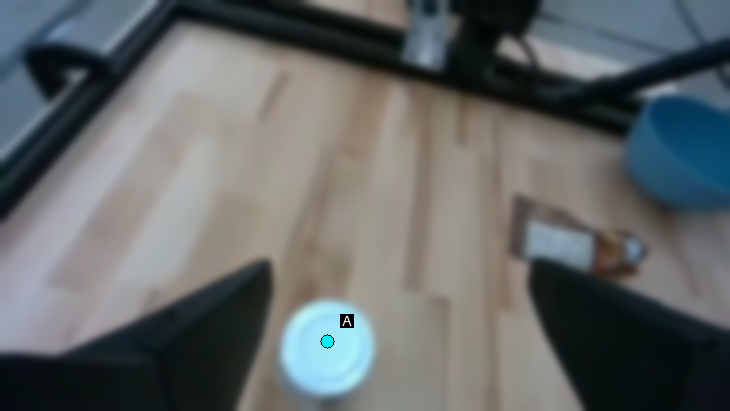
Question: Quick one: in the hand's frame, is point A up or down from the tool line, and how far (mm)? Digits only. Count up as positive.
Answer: -65

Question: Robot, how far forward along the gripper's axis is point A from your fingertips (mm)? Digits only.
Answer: 48

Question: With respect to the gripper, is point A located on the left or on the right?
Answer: left

